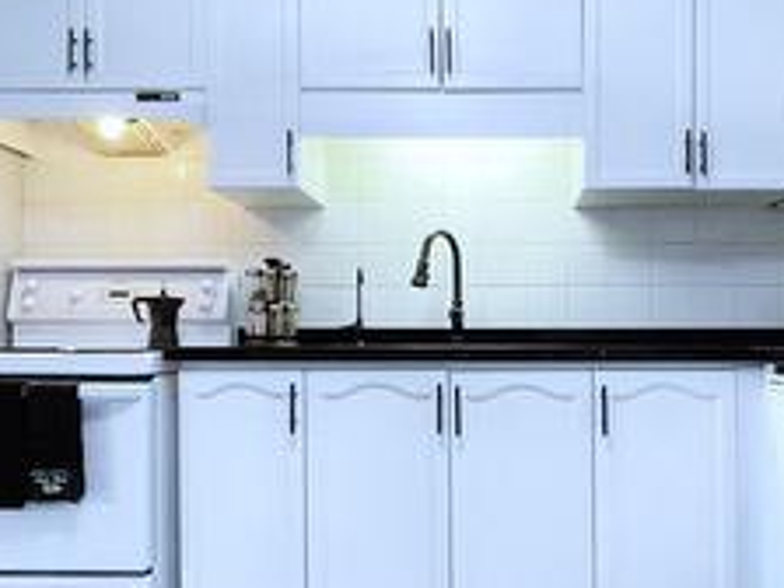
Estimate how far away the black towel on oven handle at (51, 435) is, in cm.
277.9
